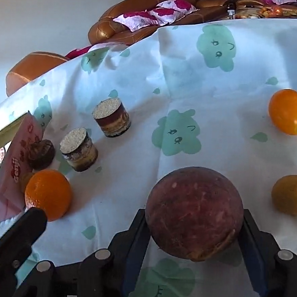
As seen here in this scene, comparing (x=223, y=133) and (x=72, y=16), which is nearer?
(x=223, y=133)

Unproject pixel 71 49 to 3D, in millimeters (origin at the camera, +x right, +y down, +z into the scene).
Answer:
(-1023, -1237, 2317)

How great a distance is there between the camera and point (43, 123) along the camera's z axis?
0.315 metres

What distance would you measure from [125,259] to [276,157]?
128 mm

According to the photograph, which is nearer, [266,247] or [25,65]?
[266,247]

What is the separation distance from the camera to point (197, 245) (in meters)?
0.081

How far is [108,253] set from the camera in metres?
0.076

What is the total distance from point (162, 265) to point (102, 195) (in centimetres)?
8.1

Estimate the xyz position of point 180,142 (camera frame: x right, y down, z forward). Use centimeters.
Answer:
(2.8, -0.6, 18.1)

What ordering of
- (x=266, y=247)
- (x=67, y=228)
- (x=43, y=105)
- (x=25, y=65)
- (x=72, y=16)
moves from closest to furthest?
(x=266, y=247) → (x=67, y=228) → (x=43, y=105) → (x=25, y=65) → (x=72, y=16)

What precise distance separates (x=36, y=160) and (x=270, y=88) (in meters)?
0.278

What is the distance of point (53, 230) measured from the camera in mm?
166

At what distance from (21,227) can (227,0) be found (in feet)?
12.146

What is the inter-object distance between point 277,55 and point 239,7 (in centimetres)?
333.0

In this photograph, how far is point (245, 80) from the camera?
20.4cm

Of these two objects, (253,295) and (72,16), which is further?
(72,16)

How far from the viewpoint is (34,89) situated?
32.3 centimetres

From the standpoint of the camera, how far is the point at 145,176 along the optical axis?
0.169 m

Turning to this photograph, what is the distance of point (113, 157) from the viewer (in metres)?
0.202

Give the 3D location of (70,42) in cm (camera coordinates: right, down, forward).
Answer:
(-103.3, -131.8, 226.9)

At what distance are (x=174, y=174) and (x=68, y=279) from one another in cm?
6.9

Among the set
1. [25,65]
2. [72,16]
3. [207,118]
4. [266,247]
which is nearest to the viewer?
[266,247]

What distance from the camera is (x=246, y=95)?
19.6cm
